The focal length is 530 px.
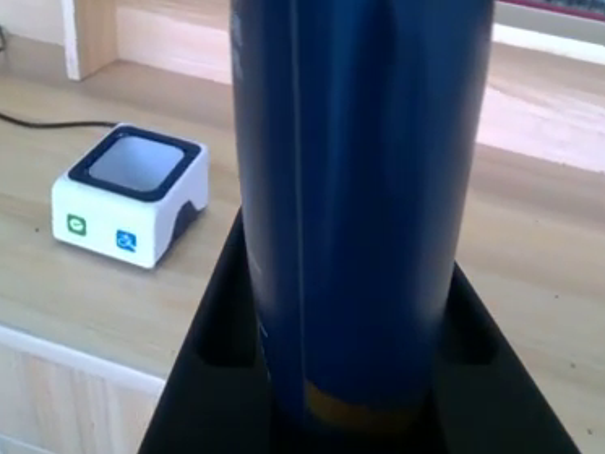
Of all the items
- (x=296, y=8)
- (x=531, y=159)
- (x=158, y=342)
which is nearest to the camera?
(x=296, y=8)

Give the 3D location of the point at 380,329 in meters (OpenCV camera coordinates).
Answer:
(0.009, 0.012, 0.064)

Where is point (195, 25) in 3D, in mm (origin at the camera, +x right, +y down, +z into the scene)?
(-146, -274, 718)

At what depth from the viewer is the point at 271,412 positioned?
7.1 centimetres

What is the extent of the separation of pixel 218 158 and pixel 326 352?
0.530 meters

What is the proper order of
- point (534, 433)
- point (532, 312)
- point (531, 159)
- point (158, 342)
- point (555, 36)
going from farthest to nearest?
point (531, 159) → point (555, 36) → point (532, 312) → point (158, 342) → point (534, 433)

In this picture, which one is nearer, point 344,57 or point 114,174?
point 344,57

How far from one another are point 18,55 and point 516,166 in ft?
2.221

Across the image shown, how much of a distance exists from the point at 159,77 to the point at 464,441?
73.7cm

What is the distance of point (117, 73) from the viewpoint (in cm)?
71.9

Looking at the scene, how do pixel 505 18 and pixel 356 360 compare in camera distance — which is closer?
pixel 356 360

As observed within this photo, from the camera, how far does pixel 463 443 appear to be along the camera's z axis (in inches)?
2.65

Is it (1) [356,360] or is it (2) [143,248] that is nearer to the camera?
(1) [356,360]

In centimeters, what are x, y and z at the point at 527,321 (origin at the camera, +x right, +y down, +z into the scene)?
(18.5, 7.8, 44.1)

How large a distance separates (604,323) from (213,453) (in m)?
0.473

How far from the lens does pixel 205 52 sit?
0.736 meters

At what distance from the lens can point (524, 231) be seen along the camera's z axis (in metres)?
0.545

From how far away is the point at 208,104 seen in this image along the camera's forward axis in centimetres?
68.3

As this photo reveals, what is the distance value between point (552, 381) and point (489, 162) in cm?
32.2

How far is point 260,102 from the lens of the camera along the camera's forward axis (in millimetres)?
56

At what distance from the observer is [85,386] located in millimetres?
356

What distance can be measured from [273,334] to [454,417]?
0.086 ft

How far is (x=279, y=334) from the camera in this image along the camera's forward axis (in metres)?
0.068
